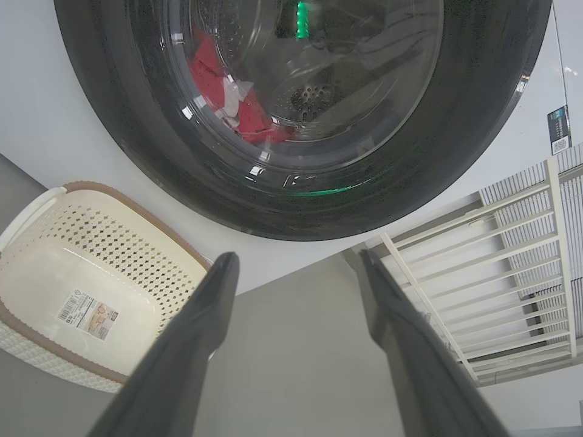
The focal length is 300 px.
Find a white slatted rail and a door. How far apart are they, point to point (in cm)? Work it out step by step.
White slatted rail: pixel (499, 256), depth ≈ 160.3 cm
Door: pixel (151, 151), depth ≈ 37.5 cm
Difference across the image ≈ 130.8 cm
Depth difference = 160.3 - 37.5 = 122.8 cm
Straight-line distance = √(difference across the image² + depth difference²) = √(130.8² + 122.8²) = 179.4 cm
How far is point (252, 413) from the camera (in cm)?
66.4
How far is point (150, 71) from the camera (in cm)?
33.1
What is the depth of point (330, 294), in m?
1.314
